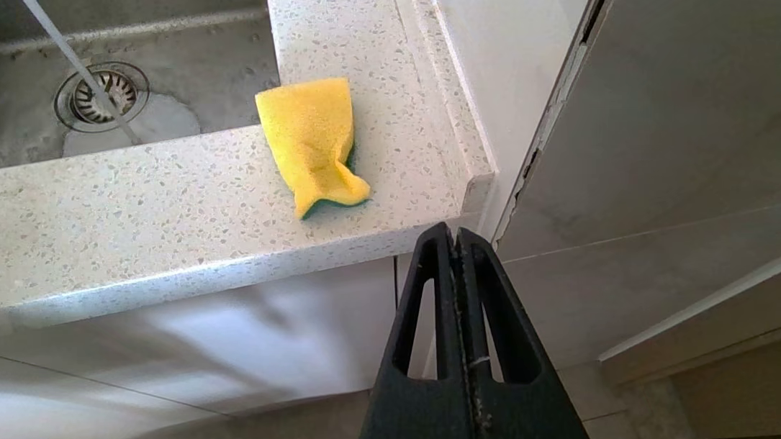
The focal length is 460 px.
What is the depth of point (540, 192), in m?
0.255
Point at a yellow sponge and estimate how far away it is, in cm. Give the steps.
Location: (307, 109)
Opposite edges: (273, 156), (353, 136)
Apparent size = sqrt((353 - 273)**2 + (156 - 136)**2) = 82 px
Physical size ~ 4.9 cm
Depth = focal length * physical size / apparent size = 460 * 4.9 / 82 = 27.5 cm
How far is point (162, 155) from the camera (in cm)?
28.9
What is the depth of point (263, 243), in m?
0.261
